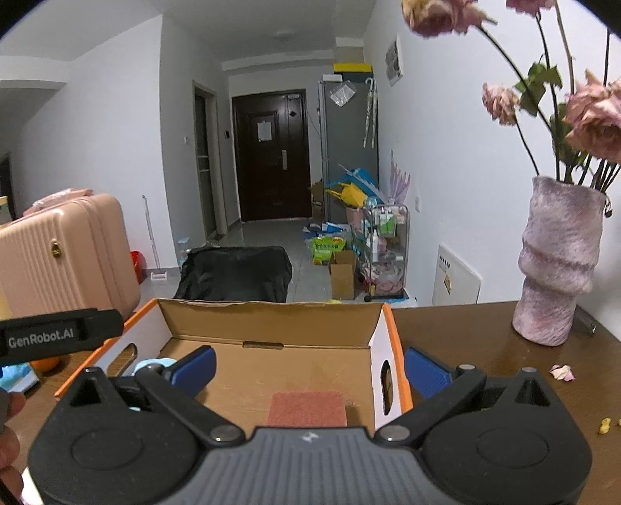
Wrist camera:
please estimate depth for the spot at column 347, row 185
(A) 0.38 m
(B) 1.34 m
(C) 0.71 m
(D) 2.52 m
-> D
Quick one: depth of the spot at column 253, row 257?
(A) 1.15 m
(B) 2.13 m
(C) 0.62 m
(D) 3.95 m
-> A
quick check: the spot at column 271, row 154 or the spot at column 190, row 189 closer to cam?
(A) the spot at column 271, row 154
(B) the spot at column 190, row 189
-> B
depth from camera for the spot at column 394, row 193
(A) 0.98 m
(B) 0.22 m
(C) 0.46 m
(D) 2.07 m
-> D
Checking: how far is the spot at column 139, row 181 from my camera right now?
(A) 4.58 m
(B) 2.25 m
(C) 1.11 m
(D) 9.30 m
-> B
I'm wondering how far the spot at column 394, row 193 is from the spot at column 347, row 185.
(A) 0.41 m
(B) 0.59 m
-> B
